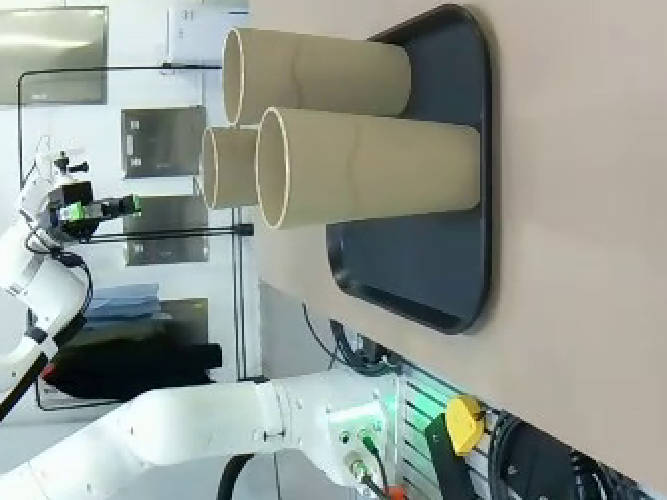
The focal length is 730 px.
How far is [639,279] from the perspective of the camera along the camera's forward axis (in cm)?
39.4

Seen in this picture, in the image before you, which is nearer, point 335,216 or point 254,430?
point 335,216

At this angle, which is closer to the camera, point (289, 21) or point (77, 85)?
point (289, 21)

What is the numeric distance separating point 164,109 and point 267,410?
139.62 inches

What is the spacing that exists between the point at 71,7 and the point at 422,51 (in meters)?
4.045

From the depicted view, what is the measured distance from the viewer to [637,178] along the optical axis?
1.286 feet

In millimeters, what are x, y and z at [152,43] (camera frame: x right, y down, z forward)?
(-1088, -1269, 4247)

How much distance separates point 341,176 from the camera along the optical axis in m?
0.489

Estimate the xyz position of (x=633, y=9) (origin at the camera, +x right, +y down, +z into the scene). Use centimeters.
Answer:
(17.1, -14.2, 38.3)

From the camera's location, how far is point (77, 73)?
4098 millimetres

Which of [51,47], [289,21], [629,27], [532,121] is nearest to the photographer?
[629,27]

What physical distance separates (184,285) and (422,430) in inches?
139.68

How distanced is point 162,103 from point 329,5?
363.3 centimetres

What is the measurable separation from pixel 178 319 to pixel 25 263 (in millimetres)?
3305

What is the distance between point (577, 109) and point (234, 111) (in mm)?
315

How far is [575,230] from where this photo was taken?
451 millimetres

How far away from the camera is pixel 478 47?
523 mm

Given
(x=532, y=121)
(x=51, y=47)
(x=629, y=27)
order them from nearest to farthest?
(x=629, y=27) → (x=532, y=121) → (x=51, y=47)

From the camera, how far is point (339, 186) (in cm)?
49.1

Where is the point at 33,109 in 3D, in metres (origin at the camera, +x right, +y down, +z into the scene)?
(-1.750, -0.854, 4.017)

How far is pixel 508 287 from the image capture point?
1.731ft

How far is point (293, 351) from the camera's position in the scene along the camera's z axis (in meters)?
3.993

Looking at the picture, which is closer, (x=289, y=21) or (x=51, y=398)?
(x=289, y=21)
